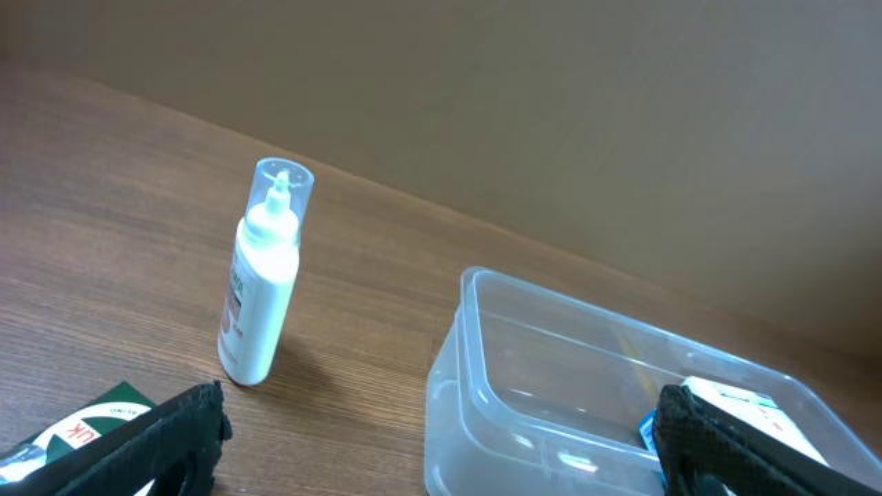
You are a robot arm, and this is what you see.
<question>Would the gripper still be short of the small white bottle at <265, 266> after advancing 7 cm in the direction it points? Return JSON.</question>
<answer>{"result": true}</answer>
